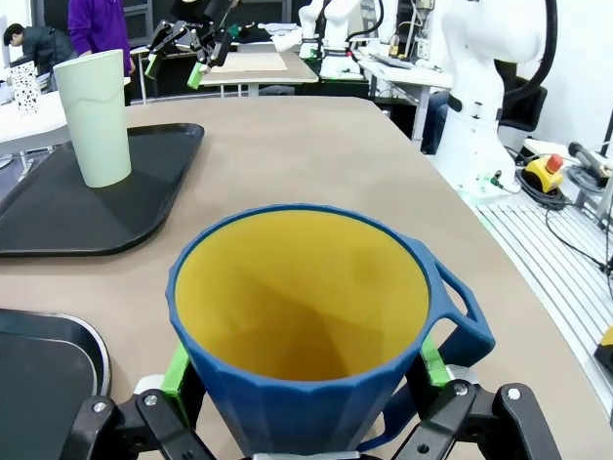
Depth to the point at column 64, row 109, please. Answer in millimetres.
About 326mm.
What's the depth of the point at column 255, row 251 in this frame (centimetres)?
About 13.2cm.
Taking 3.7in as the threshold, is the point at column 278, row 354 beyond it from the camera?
Yes.
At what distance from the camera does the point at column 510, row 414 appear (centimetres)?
About 7.6cm.
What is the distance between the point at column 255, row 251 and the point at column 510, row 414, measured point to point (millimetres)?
About 103mm.
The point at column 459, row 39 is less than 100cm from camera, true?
Yes.
